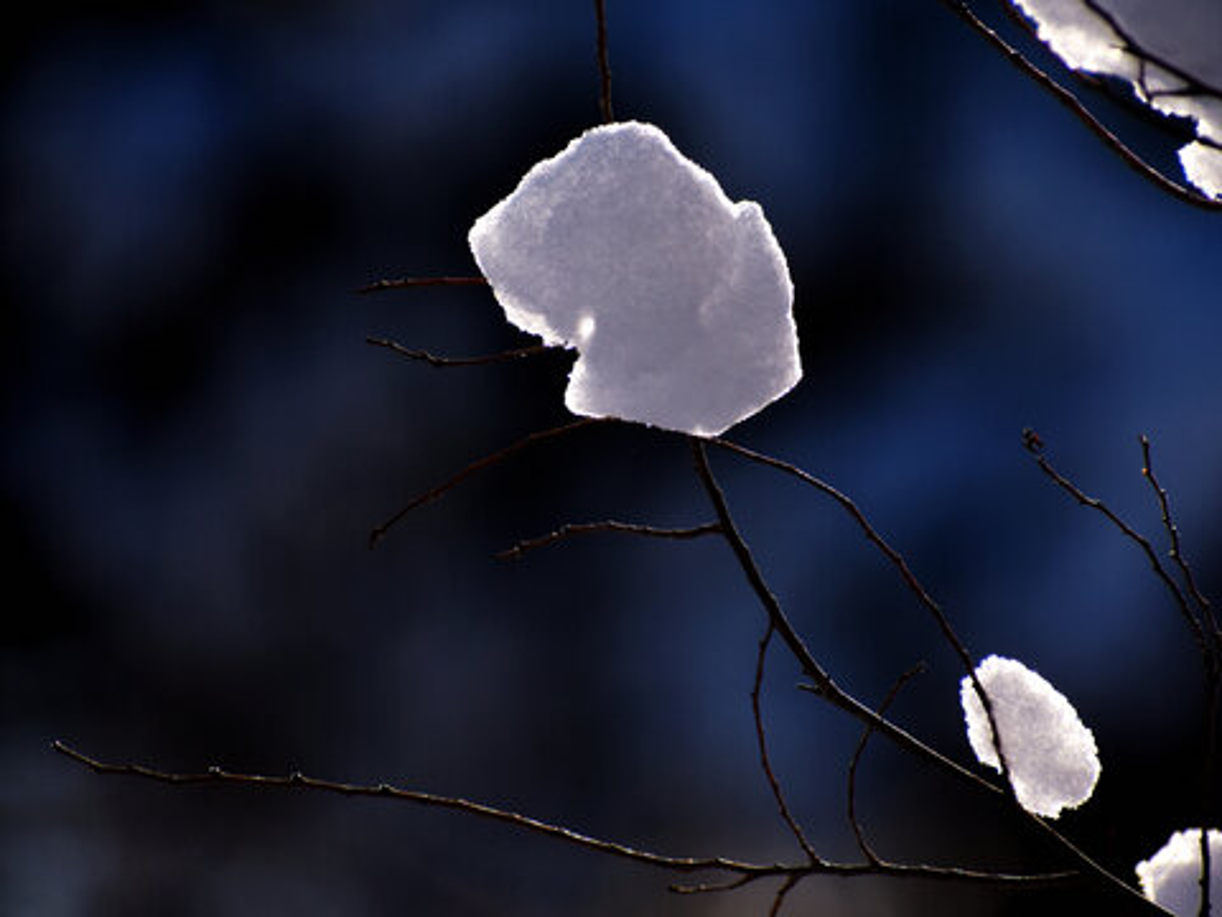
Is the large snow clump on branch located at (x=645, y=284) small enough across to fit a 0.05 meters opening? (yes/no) no
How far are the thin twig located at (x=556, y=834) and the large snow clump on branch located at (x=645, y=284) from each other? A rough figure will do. A straight line from the thin twig located at (x=556, y=834) to the large snow clump on branch located at (x=645, y=284) would be 0.14 meters long.
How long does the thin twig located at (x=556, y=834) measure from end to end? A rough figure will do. In real life, the thin twig located at (x=556, y=834) is about 0.27 meters long.
